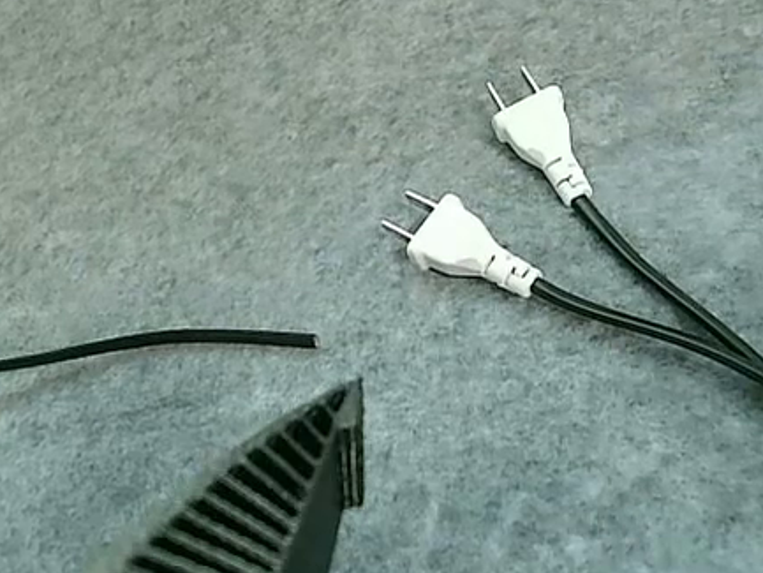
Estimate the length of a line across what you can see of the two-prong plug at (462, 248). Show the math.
Physical size ≈ 1.9 cm
Edges: (441, 273), (483, 225)
Size in the image = √((483 - 441)² + (273 - 225)²) = 64 px
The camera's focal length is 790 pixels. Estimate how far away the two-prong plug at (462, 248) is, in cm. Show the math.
Depth = focal length × physical size / size in the image = 790 × 1.9 / 64 = 23.5 cm
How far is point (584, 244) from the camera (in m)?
0.236
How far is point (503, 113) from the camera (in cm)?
25.4
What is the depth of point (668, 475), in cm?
19.6
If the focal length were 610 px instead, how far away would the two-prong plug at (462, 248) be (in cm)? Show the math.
Depth = focal length × physical size / size in the image = 610 × 1.9 / 64 = 18.1 cm
